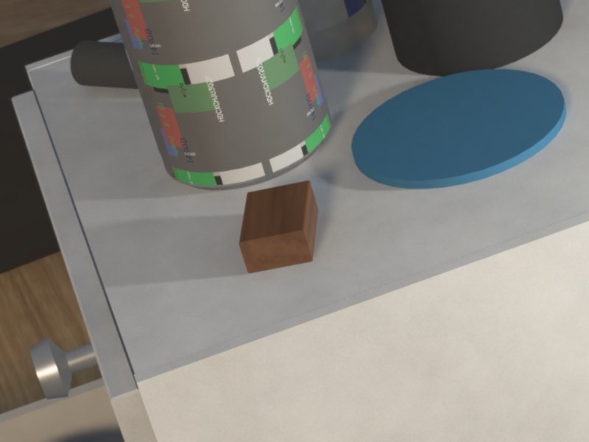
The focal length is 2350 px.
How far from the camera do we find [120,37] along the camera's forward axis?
113.9 centimetres

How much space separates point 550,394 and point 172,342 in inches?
5.85

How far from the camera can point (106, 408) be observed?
47.66 inches

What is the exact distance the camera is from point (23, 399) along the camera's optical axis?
1.434 m

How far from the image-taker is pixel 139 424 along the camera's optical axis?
88.5 centimetres

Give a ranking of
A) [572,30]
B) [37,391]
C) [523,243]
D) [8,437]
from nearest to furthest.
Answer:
[523,243] < [572,30] < [8,437] < [37,391]

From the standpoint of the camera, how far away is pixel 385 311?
877mm

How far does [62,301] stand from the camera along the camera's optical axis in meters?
1.525

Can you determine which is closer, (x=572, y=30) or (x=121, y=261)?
(x=121, y=261)

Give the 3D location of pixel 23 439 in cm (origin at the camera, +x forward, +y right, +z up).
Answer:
(120.7, -13.9, -11.2)

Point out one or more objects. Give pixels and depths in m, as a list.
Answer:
- coaster (459, 129): 0.962 m

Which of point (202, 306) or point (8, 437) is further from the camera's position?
point (8, 437)

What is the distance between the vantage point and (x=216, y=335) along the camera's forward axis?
88.0cm

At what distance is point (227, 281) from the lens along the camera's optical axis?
0.912 metres

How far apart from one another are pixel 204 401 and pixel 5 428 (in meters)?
0.348

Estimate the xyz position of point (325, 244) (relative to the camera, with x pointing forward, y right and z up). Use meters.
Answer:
(0.918, 0.012, -0.009)
